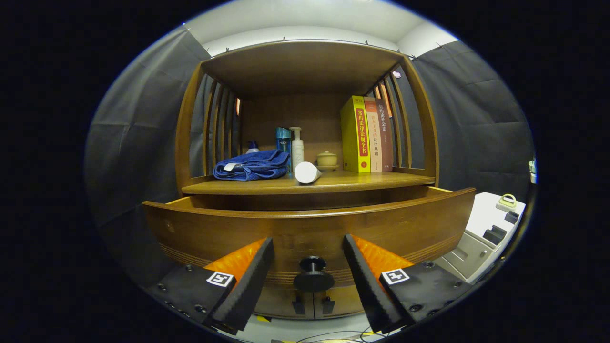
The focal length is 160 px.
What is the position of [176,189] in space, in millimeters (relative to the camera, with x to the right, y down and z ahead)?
(-699, 72, 600)

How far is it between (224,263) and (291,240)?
76 mm

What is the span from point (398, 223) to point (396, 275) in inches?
4.03

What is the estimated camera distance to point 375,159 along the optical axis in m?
0.442

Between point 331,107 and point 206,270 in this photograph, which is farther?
point 331,107

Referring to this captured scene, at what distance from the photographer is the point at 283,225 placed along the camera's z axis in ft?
0.479

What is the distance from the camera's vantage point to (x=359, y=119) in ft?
1.402

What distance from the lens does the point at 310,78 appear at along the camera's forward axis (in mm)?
444

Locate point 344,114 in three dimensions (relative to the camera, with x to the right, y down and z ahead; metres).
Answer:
(0.132, -0.272, 0.529)

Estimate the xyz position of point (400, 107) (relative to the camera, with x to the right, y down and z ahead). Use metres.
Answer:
(0.260, -0.230, 0.345)

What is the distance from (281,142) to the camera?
52.7cm

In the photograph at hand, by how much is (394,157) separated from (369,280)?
46.9 centimetres

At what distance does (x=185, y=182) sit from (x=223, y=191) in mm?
121

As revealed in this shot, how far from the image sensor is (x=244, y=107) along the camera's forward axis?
0.575 meters

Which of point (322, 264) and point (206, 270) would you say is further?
point (322, 264)

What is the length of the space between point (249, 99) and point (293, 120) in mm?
239

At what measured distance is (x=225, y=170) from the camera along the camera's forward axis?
36.0 cm

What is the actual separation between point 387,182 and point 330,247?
0.179 metres

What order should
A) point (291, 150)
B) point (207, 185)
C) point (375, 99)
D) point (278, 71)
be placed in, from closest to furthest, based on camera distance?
point (207, 185)
point (278, 71)
point (375, 99)
point (291, 150)

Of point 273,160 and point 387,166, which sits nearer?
point 273,160

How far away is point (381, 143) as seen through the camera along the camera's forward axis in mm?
436

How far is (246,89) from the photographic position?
1.535ft

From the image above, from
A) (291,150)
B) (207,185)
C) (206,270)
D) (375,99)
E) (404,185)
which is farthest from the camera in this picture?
(291,150)
